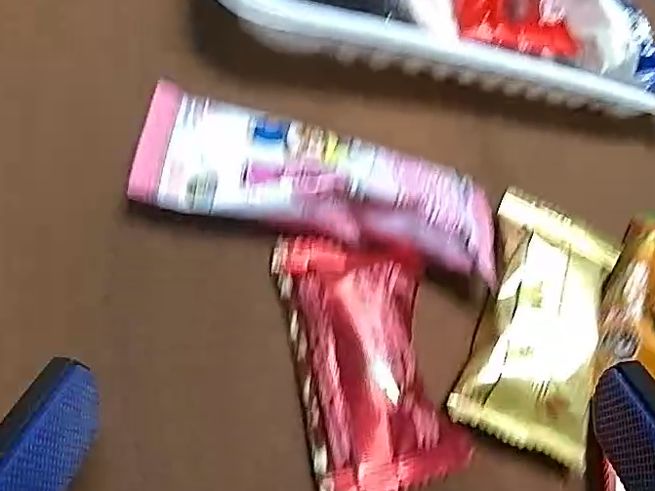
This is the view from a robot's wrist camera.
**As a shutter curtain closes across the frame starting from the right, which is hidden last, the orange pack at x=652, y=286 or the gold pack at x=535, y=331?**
the gold pack

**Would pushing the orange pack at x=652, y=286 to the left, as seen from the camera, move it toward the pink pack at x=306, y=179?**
yes

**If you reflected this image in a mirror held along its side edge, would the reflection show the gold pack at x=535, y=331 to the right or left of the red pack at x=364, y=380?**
left

